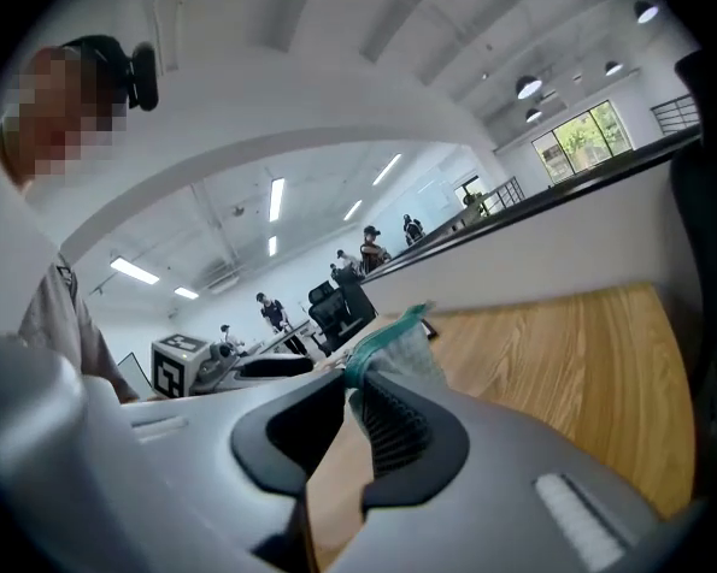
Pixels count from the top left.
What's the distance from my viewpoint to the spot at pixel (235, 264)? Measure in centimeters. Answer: Approximately 481.2 centimeters.
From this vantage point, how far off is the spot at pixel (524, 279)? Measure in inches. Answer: I'd say 16.6 inches.
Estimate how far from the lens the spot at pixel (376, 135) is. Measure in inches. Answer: Roughly 62.4 inches.
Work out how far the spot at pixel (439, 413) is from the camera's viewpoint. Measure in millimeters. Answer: It's about 62 millimeters away.
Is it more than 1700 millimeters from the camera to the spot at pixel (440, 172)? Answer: Yep
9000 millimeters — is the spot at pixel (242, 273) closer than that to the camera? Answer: Yep
